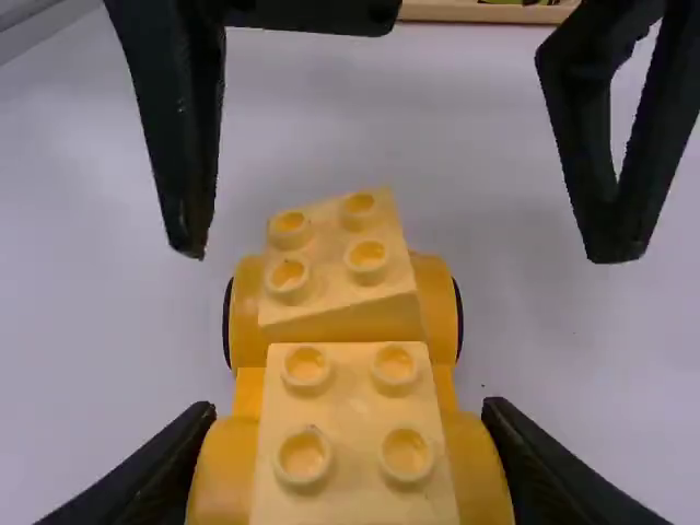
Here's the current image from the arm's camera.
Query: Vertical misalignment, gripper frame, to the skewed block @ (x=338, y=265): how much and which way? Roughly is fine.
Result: That's 3 centimeters up, gripper frame.
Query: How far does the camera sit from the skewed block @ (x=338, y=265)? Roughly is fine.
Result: The depth is 9 centimeters.
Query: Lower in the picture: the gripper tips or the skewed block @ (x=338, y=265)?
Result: The gripper tips are lower in the picture.
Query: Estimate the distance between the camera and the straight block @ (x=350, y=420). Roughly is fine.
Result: Maybe 7 centimeters.
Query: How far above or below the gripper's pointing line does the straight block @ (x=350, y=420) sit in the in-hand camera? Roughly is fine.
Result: 2 centimeters up.
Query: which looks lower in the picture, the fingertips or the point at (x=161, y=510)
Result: The point at (x=161, y=510) is lower in the picture.
